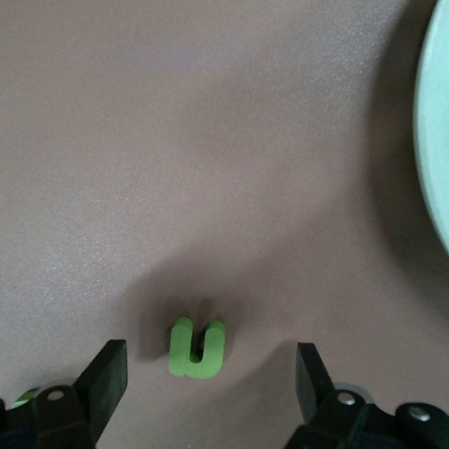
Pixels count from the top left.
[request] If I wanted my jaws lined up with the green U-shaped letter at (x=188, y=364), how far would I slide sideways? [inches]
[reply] left 0.4 in
